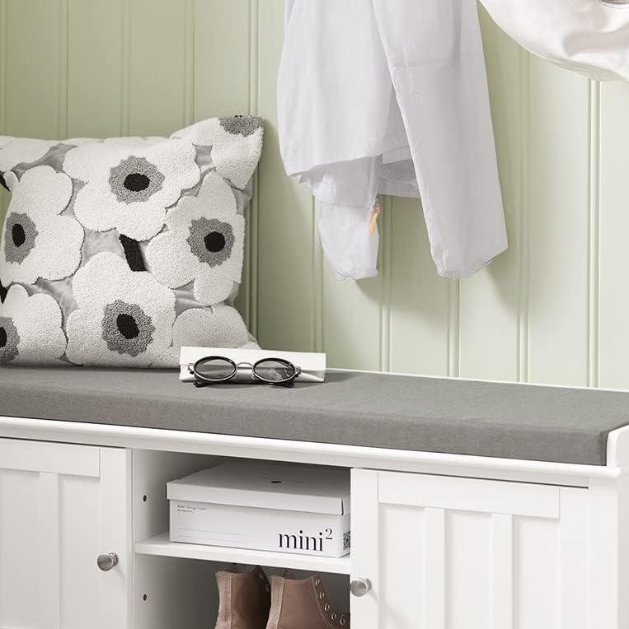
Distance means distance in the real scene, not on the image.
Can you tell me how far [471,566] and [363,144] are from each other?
83cm

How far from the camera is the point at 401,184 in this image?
212 inches

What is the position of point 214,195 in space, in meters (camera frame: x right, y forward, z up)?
(-0.18, 5.46, 0.21)

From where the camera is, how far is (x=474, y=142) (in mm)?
5192

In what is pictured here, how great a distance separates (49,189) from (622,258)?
106 centimetres

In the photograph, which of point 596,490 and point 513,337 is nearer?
point 596,490

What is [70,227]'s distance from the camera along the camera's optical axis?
548cm

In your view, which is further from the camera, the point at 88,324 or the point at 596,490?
the point at 88,324

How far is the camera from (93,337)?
212 inches

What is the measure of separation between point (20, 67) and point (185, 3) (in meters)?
0.45

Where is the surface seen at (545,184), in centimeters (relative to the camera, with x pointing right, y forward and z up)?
(39, 528, 22)

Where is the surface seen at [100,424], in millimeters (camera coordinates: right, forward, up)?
(-350, 5054, -180)

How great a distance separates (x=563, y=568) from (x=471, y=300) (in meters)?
0.94

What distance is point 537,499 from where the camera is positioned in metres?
4.56

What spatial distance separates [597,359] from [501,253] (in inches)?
10.1

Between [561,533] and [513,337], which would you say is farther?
[513,337]

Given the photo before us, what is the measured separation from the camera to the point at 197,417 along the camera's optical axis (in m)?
4.94

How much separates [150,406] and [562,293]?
2.52 feet

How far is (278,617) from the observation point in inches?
195

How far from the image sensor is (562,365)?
5.30 meters

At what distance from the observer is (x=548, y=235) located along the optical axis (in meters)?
5.28
